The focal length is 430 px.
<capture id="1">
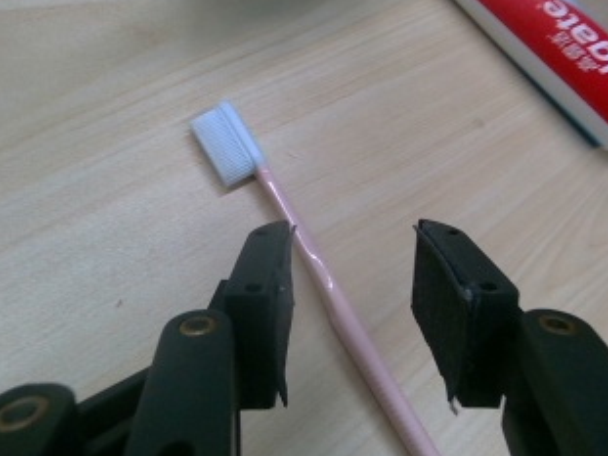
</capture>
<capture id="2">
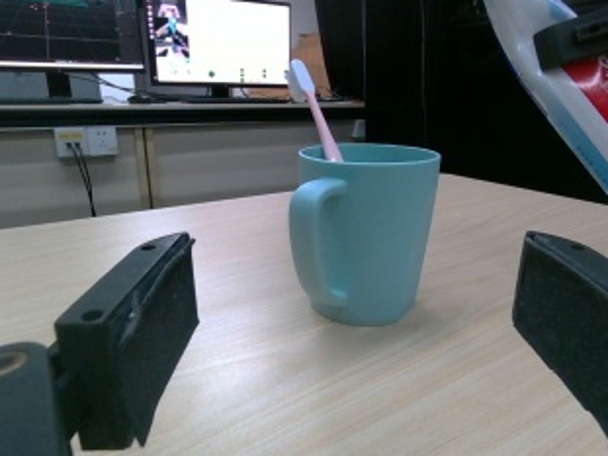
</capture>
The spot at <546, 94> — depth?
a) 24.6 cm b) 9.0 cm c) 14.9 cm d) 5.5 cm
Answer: a
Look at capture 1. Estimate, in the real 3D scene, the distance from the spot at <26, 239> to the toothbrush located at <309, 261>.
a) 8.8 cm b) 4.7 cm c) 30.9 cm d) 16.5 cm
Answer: a
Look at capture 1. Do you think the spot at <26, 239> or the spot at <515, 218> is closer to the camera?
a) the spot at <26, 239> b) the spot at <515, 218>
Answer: a
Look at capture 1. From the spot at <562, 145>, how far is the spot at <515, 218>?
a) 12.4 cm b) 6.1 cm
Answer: b
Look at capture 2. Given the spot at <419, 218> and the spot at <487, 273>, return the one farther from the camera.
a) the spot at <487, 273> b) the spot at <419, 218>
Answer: a
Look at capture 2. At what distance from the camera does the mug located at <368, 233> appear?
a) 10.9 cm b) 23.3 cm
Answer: b
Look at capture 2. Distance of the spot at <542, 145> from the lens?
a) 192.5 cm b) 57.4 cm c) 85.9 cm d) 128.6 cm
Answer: d
